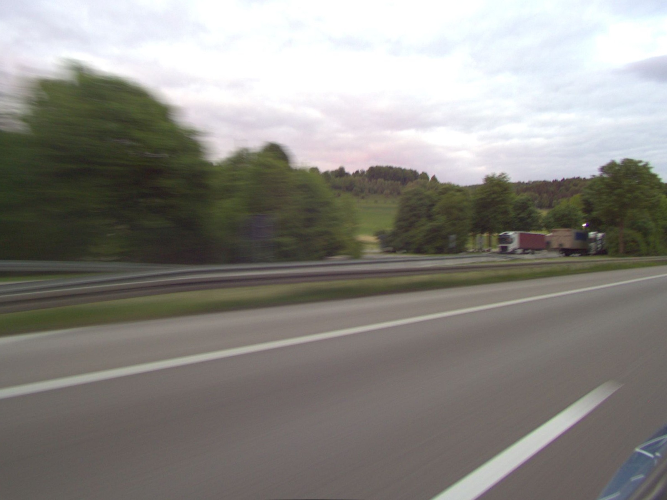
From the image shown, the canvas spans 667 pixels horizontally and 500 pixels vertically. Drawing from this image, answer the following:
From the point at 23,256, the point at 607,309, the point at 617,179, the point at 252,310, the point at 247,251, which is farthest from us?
the point at 617,179

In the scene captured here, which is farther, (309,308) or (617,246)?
(617,246)

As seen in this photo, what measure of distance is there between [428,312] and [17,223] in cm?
1966

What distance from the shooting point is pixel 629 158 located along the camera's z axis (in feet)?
164

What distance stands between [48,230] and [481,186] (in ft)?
246

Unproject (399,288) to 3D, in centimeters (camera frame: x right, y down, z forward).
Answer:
(220, 125, 1390)

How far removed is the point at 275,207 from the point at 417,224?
4117 centimetres

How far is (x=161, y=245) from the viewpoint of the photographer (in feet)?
82.8

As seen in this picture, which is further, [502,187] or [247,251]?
[502,187]

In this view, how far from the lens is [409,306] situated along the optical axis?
10381 mm

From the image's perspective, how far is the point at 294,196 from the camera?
3866 cm

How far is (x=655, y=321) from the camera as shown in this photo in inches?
341

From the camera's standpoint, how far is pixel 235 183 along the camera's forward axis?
117ft

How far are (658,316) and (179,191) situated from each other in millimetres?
25592

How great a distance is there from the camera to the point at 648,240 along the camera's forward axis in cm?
5325

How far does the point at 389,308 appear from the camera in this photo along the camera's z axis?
9.77 meters

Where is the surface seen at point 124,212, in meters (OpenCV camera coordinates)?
(-12.14, -2.08, 23.52)

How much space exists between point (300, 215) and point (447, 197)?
41359 mm

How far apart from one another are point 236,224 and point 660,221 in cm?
5312

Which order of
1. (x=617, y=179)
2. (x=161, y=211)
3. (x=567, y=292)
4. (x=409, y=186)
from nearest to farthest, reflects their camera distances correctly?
(x=567, y=292), (x=161, y=211), (x=617, y=179), (x=409, y=186)

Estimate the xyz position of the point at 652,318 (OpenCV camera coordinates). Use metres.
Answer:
(6.76, 1.39, 9.11)

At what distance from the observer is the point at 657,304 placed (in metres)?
11.4

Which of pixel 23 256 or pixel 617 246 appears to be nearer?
pixel 23 256
